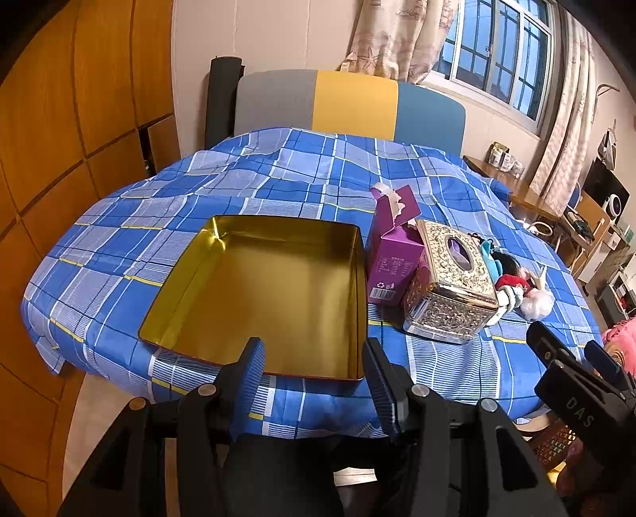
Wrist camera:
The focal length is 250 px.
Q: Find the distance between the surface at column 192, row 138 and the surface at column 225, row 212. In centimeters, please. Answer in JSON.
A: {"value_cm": 118.4}
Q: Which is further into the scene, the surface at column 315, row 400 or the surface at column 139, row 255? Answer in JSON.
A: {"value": "surface at column 139, row 255"}
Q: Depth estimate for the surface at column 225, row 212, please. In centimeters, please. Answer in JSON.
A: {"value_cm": 51.9}
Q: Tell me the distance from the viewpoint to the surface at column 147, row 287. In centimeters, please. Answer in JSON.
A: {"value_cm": 35.8}
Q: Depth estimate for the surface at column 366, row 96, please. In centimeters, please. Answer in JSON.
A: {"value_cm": 85.6}
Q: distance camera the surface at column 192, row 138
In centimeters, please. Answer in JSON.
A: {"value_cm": 124.7}
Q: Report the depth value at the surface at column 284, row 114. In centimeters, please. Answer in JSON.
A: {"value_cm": 92.7}
